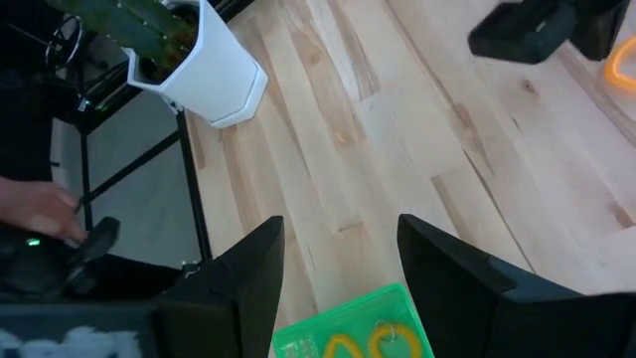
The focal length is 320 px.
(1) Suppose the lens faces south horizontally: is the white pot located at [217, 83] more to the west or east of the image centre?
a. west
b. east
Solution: b
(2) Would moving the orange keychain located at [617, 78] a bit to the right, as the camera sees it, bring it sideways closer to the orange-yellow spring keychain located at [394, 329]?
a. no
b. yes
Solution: a
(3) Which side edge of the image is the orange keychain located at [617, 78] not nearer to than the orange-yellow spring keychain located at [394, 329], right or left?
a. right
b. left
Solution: b
